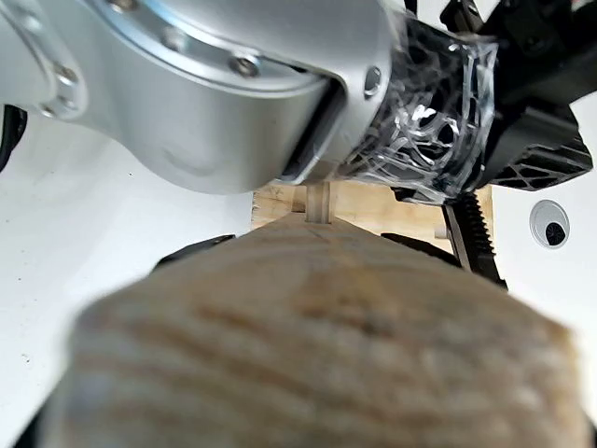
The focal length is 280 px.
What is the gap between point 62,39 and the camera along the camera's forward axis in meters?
0.060

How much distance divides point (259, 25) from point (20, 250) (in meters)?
0.257

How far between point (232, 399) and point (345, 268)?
0.118 feet

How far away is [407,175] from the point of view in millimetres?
95

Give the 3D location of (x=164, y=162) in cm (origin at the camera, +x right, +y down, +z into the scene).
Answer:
(-3.8, -1.9, 7.8)

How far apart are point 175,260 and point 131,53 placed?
0.150ft

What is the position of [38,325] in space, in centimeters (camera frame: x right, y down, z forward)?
(-19.4, 6.7, 20.5)

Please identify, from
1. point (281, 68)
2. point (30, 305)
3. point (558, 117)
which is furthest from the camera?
point (30, 305)

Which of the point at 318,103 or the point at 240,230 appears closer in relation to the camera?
the point at 318,103

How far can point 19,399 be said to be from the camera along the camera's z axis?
0.650 ft

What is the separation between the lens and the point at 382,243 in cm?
8.3

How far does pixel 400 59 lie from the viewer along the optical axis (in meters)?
0.079

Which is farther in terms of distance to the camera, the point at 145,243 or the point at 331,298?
the point at 145,243

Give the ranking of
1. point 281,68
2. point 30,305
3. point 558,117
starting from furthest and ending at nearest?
point 30,305
point 558,117
point 281,68

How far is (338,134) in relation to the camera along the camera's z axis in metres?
0.076

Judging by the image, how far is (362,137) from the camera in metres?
0.081

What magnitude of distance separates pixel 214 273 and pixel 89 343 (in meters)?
0.025

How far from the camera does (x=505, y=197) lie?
0.965ft

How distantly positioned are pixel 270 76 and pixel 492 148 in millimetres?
71

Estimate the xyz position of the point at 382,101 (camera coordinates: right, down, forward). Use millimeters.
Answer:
(22, -37, 79)

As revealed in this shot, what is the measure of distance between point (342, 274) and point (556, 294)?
0.346 metres

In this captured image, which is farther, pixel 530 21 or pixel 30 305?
pixel 30 305

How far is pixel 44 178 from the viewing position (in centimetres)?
21.5
